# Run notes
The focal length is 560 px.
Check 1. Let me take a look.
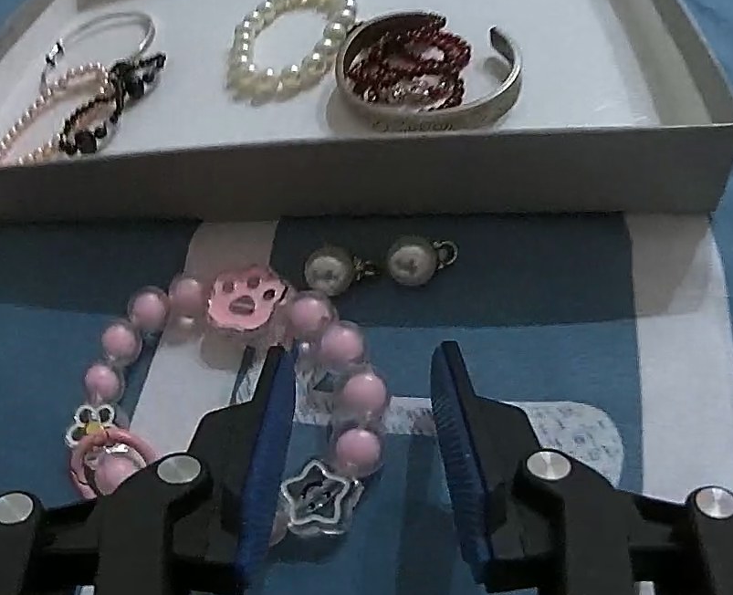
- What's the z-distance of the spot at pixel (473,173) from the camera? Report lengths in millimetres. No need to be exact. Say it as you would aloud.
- one hundred forty-two millimetres
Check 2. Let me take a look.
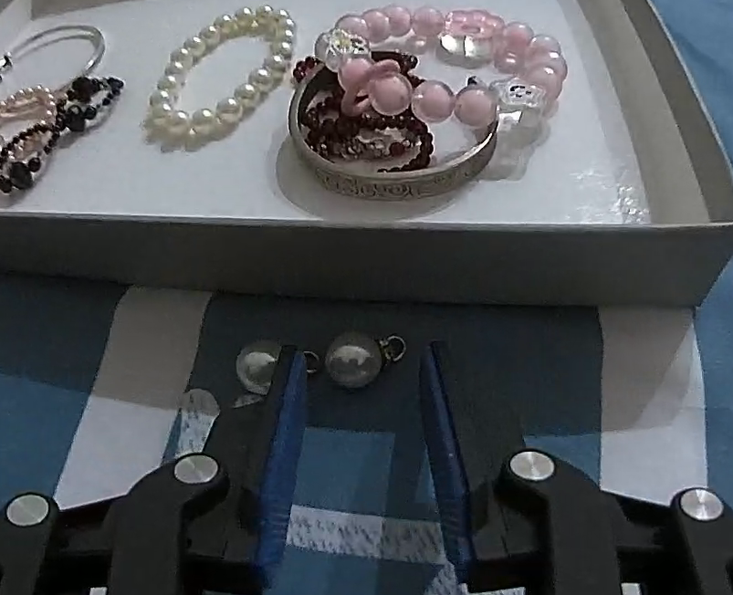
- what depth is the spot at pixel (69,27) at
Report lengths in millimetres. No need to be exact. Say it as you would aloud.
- two hundred forty-seven millimetres
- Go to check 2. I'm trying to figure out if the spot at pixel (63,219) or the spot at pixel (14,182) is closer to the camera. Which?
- the spot at pixel (63,219)
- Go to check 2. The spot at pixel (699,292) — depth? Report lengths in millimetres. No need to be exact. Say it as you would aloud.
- one hundred twenty-eight millimetres
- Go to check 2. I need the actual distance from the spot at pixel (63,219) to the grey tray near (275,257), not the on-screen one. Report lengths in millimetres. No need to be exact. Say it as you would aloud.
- fifty-six millimetres
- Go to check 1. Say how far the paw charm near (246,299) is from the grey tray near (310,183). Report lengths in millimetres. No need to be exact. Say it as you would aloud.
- thirty-six millimetres
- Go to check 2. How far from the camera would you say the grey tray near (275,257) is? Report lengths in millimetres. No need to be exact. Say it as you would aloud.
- one hundred thirty-one millimetres
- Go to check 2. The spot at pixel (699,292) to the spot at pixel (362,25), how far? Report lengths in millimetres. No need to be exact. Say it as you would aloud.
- one hundred forty-two millimetres
